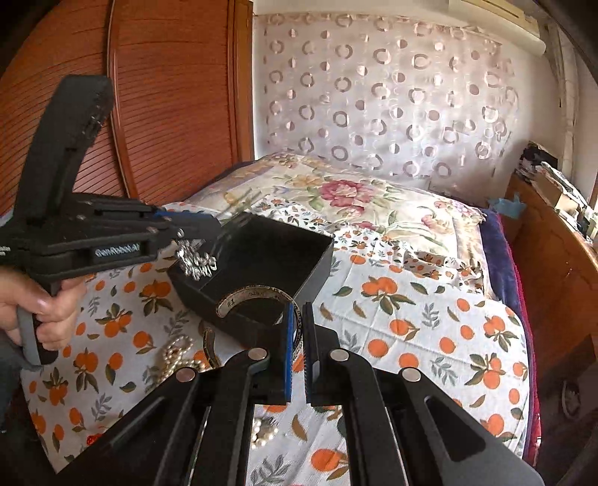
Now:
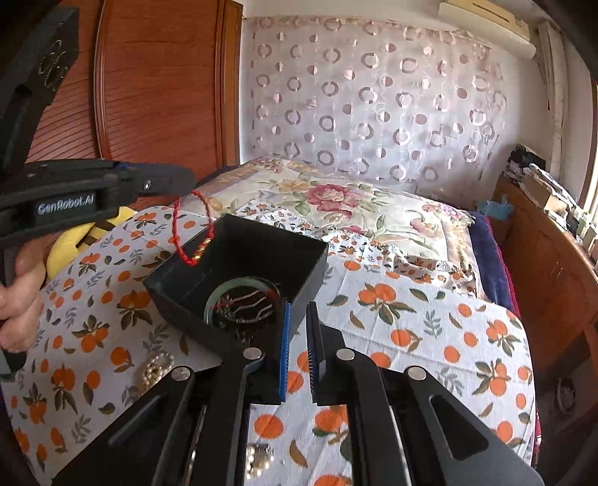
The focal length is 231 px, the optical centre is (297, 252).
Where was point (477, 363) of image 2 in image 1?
[471, 356]
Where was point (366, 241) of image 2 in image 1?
[378, 237]
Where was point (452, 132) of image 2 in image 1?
[464, 128]
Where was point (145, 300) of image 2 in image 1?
[166, 289]
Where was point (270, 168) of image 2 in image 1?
[284, 163]
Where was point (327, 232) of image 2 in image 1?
[340, 227]
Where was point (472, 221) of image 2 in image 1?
[483, 218]
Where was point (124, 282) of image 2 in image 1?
[146, 272]
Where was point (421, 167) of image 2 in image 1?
[434, 163]
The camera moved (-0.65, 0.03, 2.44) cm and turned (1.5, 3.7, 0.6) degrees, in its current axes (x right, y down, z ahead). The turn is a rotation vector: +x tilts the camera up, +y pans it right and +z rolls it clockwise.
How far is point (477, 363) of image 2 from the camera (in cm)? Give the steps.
Same point in image 1: (471, 356)
Lens distortion: too large to triangulate
Depth by eye ≈ 16.2 cm
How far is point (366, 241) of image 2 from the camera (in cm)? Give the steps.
Same point in image 1: (378, 237)
Lens distortion: small
Without the rotation = (378, 237) rotated by (-1.5, -3.7, -0.6) degrees = (361, 243)
Parallax in x = 361 - 366 = -5 px, too small to triangulate
Depth by eye ≈ 78.7 cm
